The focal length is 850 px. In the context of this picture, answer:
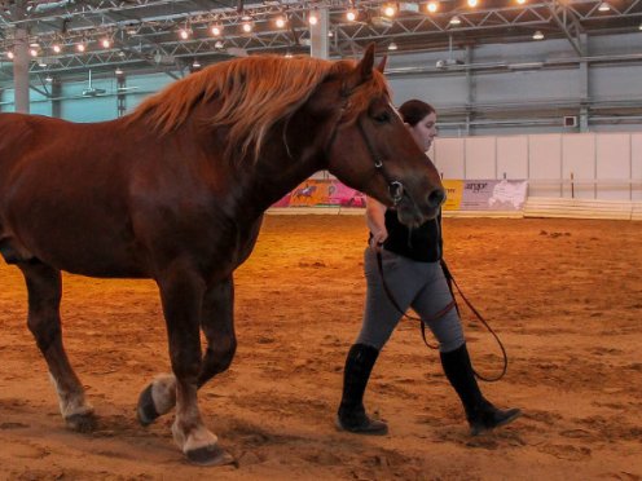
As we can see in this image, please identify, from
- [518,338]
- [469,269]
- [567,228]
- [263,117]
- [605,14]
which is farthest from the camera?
[605,14]

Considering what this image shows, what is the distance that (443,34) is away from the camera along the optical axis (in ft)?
112

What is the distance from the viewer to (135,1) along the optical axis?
2944cm

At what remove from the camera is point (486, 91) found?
111ft

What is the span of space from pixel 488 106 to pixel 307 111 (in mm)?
31002

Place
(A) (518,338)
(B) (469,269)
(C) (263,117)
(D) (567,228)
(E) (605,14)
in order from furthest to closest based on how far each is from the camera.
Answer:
1. (E) (605,14)
2. (D) (567,228)
3. (B) (469,269)
4. (A) (518,338)
5. (C) (263,117)

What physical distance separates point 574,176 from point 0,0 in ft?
60.8

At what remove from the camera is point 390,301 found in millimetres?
4304

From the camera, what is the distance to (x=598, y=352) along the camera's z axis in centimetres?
631

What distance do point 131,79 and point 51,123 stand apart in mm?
38744

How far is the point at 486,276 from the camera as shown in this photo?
432 inches

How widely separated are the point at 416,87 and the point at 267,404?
3192 centimetres

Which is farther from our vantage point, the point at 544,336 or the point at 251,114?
the point at 544,336

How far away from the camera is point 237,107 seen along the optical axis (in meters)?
3.81

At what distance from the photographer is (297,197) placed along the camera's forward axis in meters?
26.7

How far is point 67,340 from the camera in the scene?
671 cm

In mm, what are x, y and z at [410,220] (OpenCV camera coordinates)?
(373, -84, 3564)

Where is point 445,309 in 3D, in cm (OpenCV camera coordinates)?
(62, 35, 428)

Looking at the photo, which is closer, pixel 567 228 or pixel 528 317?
pixel 528 317

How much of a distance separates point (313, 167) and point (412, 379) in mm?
2179

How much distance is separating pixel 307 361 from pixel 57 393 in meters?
1.98

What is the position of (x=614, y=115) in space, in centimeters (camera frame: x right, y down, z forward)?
(1071, -458, 3177)

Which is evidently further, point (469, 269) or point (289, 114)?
point (469, 269)
